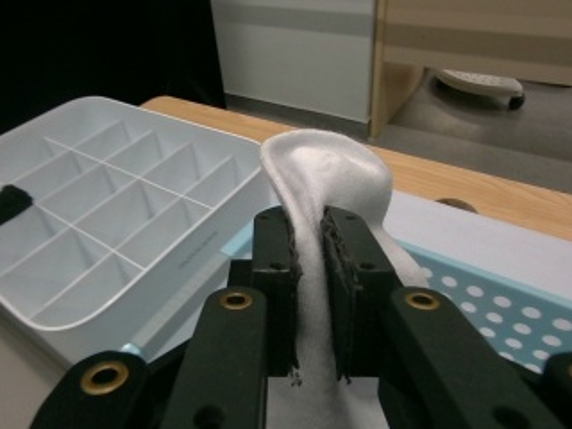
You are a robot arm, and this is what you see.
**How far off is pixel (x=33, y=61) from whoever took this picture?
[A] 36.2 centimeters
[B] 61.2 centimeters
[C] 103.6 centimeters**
[C] 103.6 centimeters

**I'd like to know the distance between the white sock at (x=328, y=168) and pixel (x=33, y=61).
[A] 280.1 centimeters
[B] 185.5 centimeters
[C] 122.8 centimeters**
[C] 122.8 centimeters

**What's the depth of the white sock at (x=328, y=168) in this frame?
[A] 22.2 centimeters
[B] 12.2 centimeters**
[B] 12.2 centimeters

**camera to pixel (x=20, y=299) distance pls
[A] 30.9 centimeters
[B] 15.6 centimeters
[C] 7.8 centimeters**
[A] 30.9 centimeters

